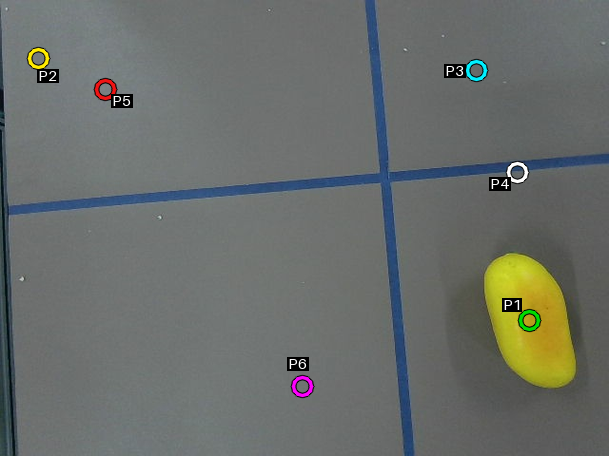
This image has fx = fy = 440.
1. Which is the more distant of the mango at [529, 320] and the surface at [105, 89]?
The surface at [105, 89] is further.
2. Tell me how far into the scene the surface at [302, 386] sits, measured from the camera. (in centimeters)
That's 43.0 cm.
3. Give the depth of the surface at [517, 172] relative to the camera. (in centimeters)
I'd estimate 42.5 cm.
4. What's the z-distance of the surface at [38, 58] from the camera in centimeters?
Roughly 46.6 cm from the viewpoint.
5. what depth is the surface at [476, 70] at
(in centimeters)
Estimated at 43.3 cm.
